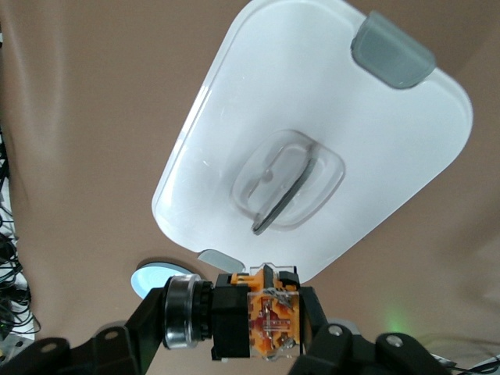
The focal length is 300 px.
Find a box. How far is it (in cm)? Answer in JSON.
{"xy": [258, 94], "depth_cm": 26.3}
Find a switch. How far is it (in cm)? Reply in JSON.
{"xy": [258, 312], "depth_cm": 13.9}
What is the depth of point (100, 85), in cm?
44.4
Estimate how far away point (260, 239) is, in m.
0.37
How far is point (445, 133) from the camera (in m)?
0.26
